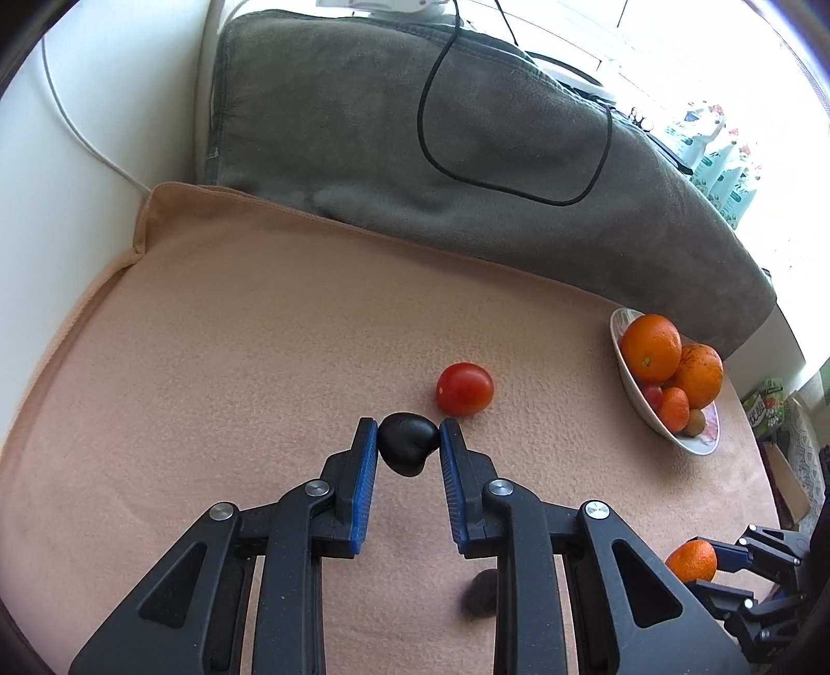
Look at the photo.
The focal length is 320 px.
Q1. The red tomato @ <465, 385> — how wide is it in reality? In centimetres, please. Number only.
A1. 3.3

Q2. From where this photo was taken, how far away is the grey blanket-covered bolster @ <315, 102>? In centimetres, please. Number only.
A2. 19.0

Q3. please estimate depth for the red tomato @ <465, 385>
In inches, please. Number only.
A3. 6.7

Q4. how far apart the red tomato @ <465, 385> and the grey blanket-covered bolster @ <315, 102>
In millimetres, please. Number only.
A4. 238

